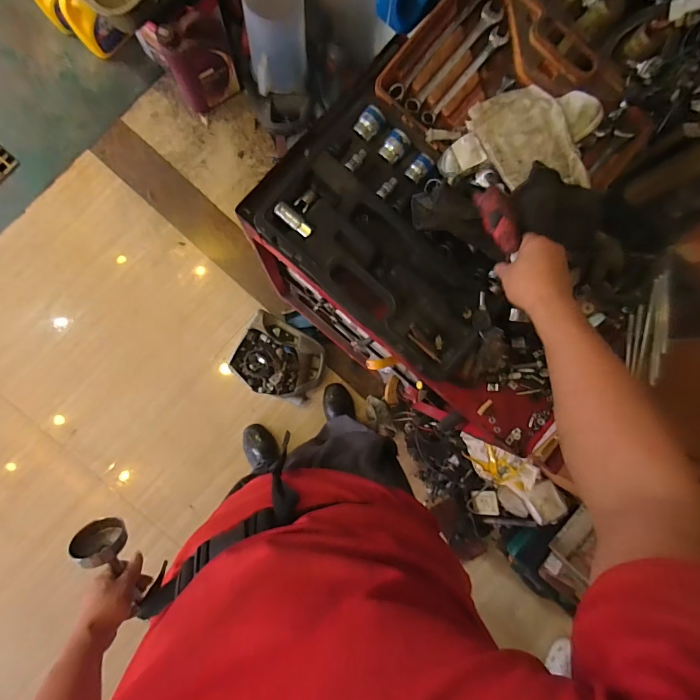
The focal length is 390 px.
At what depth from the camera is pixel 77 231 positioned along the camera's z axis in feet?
4.639

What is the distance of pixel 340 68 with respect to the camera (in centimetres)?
136.4

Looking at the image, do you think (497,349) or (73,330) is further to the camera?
(73,330)

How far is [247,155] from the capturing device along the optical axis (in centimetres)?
142.7

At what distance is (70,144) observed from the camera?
1.435 metres

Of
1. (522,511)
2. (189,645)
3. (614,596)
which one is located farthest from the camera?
(522,511)

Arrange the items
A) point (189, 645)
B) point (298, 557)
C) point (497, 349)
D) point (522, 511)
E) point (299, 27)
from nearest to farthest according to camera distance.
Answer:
point (189, 645), point (298, 557), point (497, 349), point (299, 27), point (522, 511)

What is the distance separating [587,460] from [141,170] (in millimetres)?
1605

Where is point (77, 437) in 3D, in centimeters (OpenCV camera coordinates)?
(-97.3, 31.1, 139.2)

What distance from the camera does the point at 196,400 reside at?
55.53 inches

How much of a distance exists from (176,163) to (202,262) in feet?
1.193

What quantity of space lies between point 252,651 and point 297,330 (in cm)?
113.7

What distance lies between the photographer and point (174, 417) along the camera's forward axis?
141.1 cm

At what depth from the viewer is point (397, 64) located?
61.3 centimetres

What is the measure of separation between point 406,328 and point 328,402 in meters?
0.832

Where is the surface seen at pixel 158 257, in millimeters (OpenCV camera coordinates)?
(-694, -335, 1415)

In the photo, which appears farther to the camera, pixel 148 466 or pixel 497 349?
pixel 148 466

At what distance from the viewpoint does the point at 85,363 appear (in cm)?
141.2

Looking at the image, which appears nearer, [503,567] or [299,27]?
[299,27]

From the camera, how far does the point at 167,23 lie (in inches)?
45.65

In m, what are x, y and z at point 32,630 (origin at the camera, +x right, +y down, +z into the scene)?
(-1.087, 0.960, 1.334)

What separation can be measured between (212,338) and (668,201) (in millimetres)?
1332

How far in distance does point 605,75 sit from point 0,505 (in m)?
2.018
